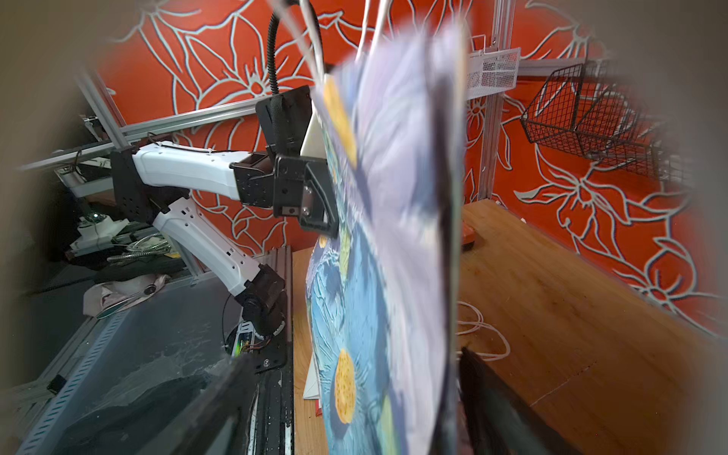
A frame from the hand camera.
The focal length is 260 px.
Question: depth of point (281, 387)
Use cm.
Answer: 45.8 centimeters.

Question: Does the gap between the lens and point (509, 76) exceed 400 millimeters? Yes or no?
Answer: yes

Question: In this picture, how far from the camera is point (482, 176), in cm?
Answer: 79.0 centimeters, roughly.

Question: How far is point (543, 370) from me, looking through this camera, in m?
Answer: The camera is 0.426 meters from point (543, 370).

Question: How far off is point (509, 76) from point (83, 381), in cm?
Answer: Approximately 116.2 centimeters.

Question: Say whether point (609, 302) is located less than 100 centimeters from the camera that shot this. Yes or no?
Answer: yes

